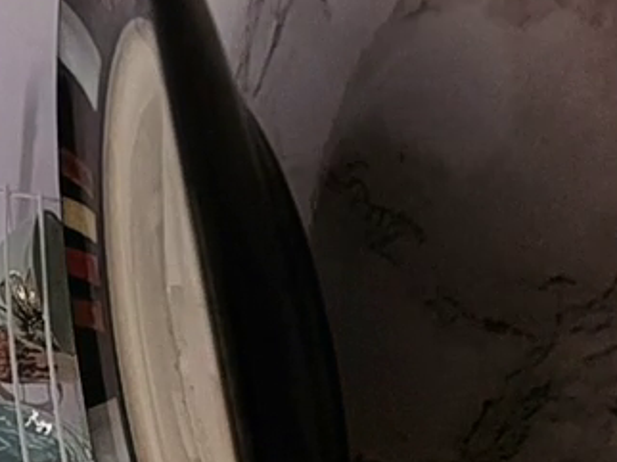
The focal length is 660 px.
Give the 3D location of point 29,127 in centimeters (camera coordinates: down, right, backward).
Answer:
(-9.0, -25.2, -55.5)

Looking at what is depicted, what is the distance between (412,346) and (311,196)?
53 mm

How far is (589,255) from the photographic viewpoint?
88mm

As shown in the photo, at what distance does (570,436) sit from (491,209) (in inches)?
1.53

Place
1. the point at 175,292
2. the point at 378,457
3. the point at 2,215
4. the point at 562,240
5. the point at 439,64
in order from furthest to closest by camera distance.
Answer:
the point at 2,215
the point at 175,292
the point at 378,457
the point at 439,64
the point at 562,240

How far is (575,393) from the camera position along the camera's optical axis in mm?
91

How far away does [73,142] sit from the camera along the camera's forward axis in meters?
0.196

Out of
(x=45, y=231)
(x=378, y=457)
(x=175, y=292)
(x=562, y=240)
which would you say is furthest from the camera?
(x=45, y=231)

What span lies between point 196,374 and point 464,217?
0.087m

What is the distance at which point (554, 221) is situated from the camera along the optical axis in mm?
93

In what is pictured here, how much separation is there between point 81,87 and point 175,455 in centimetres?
11.1

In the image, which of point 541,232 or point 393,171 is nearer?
point 541,232

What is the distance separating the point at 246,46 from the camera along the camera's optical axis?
0.660ft

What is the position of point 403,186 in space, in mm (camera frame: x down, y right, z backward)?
(-9, 19, -130)

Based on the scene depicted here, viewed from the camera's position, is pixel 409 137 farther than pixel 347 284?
No

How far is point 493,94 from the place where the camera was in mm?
103

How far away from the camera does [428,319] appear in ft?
0.411

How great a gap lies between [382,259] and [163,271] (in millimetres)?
65

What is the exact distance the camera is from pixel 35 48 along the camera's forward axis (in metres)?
0.471

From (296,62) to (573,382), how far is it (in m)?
0.111

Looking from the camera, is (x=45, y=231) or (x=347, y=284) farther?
(x=45, y=231)

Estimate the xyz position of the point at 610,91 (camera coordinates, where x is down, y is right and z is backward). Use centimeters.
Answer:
(-1.8, 4.1, -8.1)

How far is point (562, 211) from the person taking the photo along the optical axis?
9.2 cm
